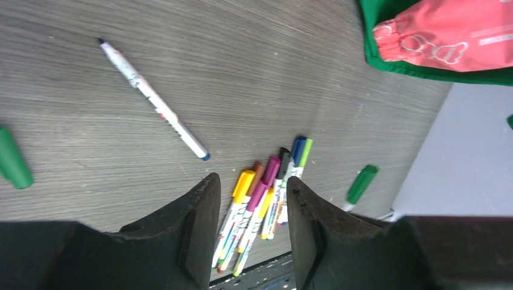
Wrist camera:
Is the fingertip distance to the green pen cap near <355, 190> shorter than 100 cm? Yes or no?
yes
